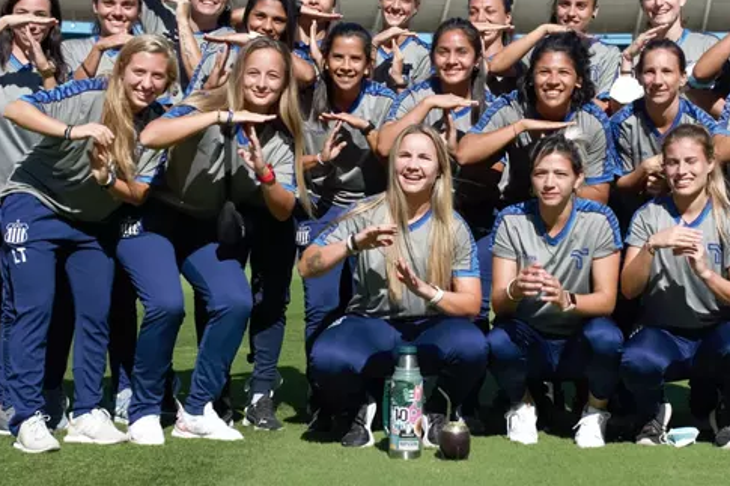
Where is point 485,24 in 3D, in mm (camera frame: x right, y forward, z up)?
(665, 5566, 1206)

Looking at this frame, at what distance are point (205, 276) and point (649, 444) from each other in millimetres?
2015

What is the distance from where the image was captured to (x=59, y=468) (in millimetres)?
3809

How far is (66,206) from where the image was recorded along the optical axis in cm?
436

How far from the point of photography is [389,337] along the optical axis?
4.42 meters

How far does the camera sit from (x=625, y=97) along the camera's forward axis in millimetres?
5039

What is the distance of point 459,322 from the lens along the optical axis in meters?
4.33

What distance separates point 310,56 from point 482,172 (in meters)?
1.22

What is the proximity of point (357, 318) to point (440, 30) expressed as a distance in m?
1.55

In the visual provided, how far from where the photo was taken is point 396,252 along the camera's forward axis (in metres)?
4.37

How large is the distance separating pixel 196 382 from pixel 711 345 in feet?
7.17

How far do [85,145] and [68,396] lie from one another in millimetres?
1684

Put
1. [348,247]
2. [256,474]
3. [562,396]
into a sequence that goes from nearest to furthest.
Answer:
[256,474]
[348,247]
[562,396]

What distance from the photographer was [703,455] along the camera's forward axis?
4044 mm

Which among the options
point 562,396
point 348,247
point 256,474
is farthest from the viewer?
point 562,396

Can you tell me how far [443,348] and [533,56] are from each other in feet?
4.92

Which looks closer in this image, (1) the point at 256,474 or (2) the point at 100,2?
(1) the point at 256,474

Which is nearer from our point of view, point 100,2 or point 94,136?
point 94,136

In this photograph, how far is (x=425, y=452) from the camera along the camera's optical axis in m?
4.13

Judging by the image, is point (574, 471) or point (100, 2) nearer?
point (574, 471)

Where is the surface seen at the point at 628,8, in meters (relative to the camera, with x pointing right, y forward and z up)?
(9.07, 34.39, 8.07)

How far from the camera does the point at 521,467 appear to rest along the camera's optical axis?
3828 mm

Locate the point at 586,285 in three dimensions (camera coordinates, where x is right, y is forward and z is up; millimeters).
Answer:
(963, 4457, -181)
